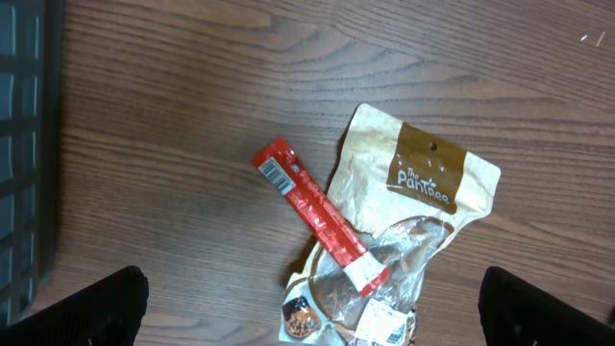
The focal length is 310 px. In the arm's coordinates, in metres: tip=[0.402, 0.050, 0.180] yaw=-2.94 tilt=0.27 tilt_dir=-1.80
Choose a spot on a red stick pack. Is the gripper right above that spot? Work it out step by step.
Red stick pack: pixel (276, 161)
Going straight down, the gripper lands at: (284, 170)
Gap right in the picture ≈ -0.007 m
Gap up in the picture ≈ 0.007 m
Picture right, in the arm's axes = (cos(yaw), sin(yaw)) = (cos(-2.94), sin(-2.94)) = (-0.980, -0.200)
Picture up, in the arm's axes = (-sin(yaw), cos(yaw)) = (0.200, -0.980)
Move = gap right × picture right + gap up × picture up = -0.007 × (-0.980, -0.200) + 0.007 × (0.200, -0.980) = (0.008, -0.005) m
Goal = tip + move = (0.402, 0.050) + (0.008, -0.005) = (0.410, 0.045) m
Distance to move = √(0.008² + (-0.005)²) = 0.009 m
Lined up (within 0.02 m)? 0.009 < 0.02, so yes
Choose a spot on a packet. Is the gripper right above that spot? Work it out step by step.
Packet: pixel (413, 186)
Going straight down, the gripper lands at: (284, 170)
Gap right in the picture ≈ 0.107 m
Gap up in the picture ≈ -0.012 m
Picture right, in the arm's axes = (cos(yaw), sin(yaw)) = (cos(-2.94), sin(-2.94)) = (-0.980, -0.200)
Picture up, in the arm's axes = (-sin(yaw), cos(yaw)) = (0.200, -0.980)
Move = gap right × picture right + gap up × picture up = 0.107 × (-0.980, -0.200) + (-0.012) × (0.200, -0.980) = (-0.107, -0.010) m
Goal = tip + move = (0.402, 0.050) + (-0.107, -0.010) = (0.295, 0.040) m
Distance to move = √((-0.107)² + (-0.010)²) = 0.107 m
Lined up (within 0.02 m)? 0.107 ≥ 0.02, so no
